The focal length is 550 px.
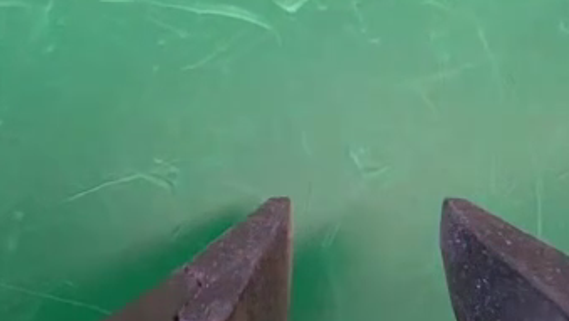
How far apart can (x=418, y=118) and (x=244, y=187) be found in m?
0.051

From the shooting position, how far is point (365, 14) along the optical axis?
13.8 centimetres

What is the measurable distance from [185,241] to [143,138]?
0.87 inches

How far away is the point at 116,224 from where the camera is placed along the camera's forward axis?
10.7 cm

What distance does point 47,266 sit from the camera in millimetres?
101

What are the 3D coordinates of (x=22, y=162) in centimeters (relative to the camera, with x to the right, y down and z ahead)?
(-4.8, 0.0, 10.2)

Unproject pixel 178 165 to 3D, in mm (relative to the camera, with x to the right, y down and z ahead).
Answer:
(-21, 1, 113)

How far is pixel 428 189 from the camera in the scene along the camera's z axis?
13.7cm

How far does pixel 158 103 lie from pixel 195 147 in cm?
1.2

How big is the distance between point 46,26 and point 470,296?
9.3cm

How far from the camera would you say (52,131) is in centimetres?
10.5

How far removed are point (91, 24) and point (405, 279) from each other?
3.53 inches

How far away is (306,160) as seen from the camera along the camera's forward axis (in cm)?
12.4

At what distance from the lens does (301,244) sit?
0.121m

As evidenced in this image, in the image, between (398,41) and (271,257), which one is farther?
(398,41)

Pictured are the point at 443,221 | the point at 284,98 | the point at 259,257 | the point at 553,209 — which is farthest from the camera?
the point at 553,209

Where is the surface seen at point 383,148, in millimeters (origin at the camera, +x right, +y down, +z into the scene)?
(25, -3, 133)

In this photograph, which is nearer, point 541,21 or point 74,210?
point 74,210

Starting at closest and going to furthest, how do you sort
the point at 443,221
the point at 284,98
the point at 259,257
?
the point at 259,257, the point at 443,221, the point at 284,98

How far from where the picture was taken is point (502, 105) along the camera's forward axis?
0.152 metres

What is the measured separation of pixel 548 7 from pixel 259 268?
143 mm

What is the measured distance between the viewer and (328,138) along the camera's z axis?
128 millimetres

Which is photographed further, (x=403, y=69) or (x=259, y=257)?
(x=403, y=69)
